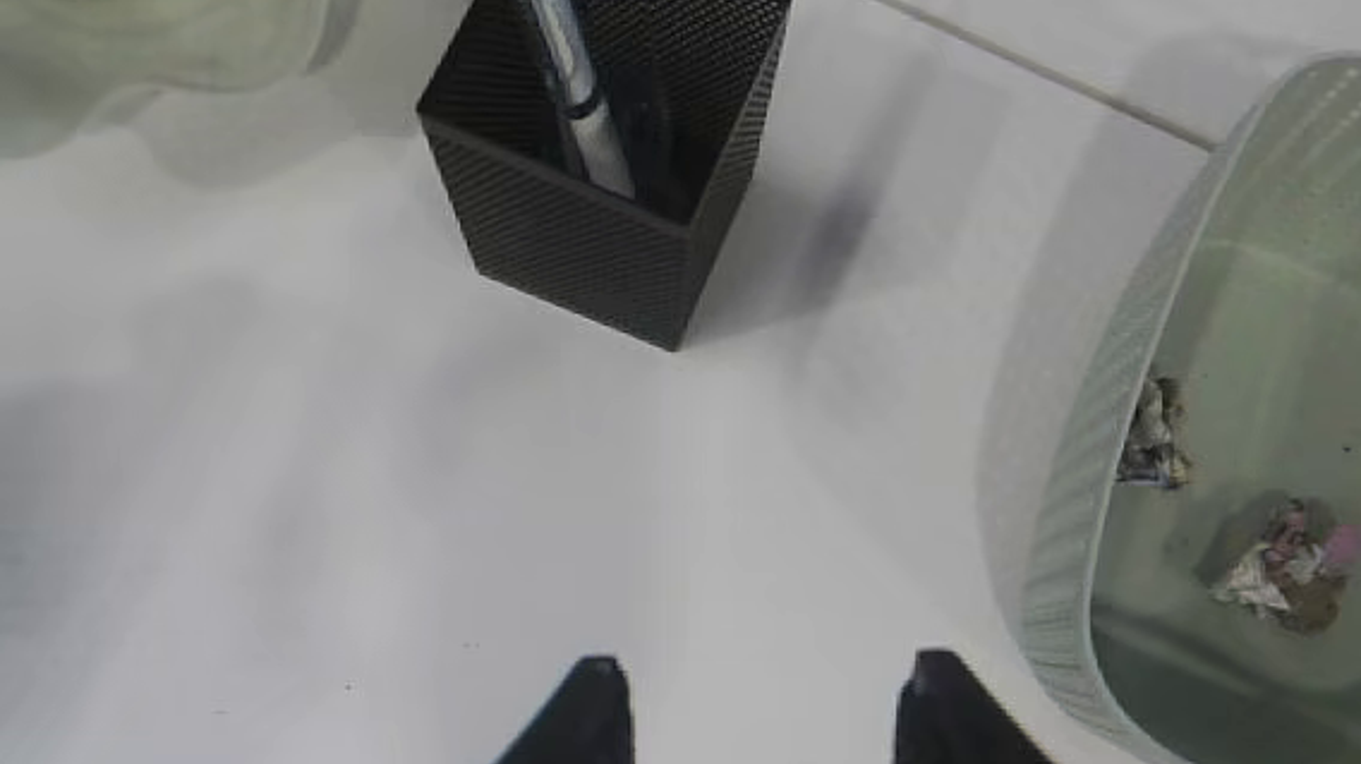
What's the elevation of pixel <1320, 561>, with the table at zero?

About 2.4 cm

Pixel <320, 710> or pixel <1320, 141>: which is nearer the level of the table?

Pixel <320, 710>

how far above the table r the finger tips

About 25.1 cm

